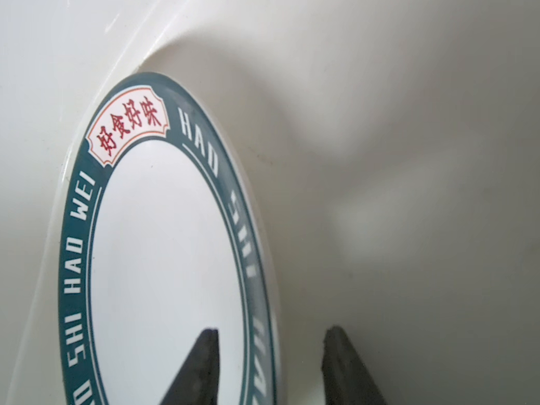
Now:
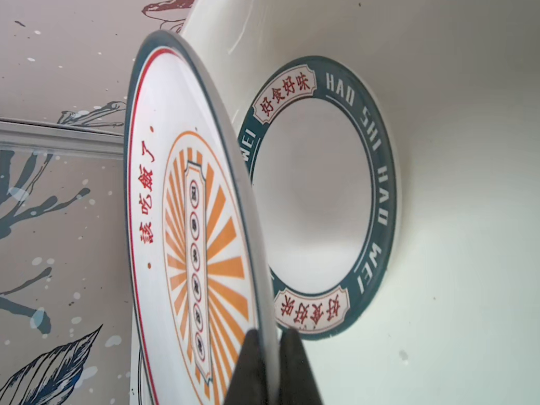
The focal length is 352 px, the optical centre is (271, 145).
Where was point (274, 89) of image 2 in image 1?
[114, 115]
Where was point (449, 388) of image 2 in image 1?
out of view
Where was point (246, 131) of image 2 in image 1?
[81, 174]
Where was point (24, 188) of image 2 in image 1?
out of view
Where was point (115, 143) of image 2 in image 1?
out of view
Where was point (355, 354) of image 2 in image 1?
out of view
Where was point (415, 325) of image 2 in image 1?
out of view
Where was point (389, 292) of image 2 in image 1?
out of view
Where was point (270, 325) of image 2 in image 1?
moved
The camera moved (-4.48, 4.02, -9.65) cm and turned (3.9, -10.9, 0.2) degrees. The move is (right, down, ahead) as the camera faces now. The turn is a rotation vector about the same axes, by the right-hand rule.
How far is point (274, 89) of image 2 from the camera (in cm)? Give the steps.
Match in image 1: (114, 115)
Lens distortion: small
Without the rotation = (114, 115) rotated by (-3.9, 10.9, -0.2) degrees = (189, 141)
Parallax in x = 189 - 274 = -85 px
Pixels from centre = 189 - 271 = -82 px
Depth = (focal length * move right - pixels from centre * move ahead) / parallax = (352 * (-4.48) - (-82) * (-9.65)) / (-85) = (-1576.96 - 791.3) / (-85) = -2368.26 / (-85) = 27.9 cm
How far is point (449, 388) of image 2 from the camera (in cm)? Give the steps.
Match in image 1: out of view, so can't triangulate
Depth by eye ≈ 16.5 cm
